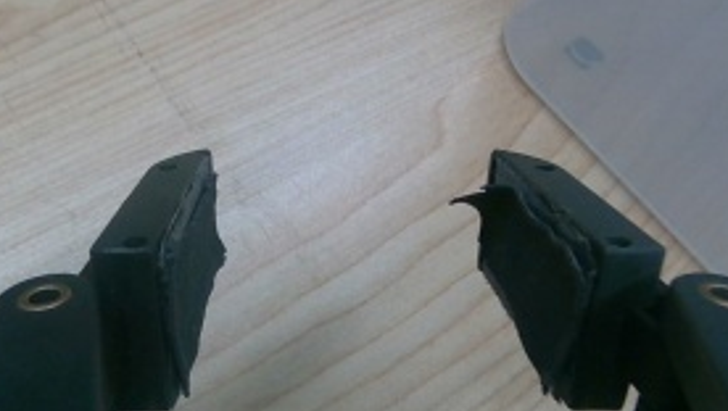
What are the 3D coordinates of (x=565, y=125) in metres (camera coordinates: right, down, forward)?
(0.062, -0.025, 0.184)

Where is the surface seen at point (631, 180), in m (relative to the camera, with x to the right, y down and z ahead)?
(0.079, -0.007, 0.177)

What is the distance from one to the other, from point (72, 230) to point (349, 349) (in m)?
0.076

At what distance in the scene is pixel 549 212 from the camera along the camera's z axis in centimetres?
9.2

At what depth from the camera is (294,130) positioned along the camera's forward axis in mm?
165

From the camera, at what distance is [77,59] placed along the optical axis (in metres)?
0.163

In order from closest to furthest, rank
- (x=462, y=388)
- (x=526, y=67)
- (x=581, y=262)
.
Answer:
(x=581, y=262)
(x=462, y=388)
(x=526, y=67)

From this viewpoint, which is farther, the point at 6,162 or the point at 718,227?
the point at 718,227

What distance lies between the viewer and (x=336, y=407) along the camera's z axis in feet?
0.437

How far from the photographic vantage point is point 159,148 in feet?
0.508

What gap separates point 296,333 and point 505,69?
0.361 feet

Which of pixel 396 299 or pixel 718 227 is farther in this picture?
pixel 718 227

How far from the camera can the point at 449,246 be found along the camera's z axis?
15.8 cm

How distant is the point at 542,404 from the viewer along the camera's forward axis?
0.143 m

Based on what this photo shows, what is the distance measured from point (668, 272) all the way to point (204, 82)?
0.470 ft

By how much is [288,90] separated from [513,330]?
0.303 feet

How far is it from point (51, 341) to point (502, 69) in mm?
162

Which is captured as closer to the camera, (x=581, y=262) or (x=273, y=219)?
(x=581, y=262)

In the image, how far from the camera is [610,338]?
83mm

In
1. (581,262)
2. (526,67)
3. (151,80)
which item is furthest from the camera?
(526,67)

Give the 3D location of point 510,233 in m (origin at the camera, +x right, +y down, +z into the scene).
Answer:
(0.025, 0.005, 0.102)

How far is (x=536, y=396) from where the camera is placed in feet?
0.472

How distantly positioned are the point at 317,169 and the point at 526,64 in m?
0.076
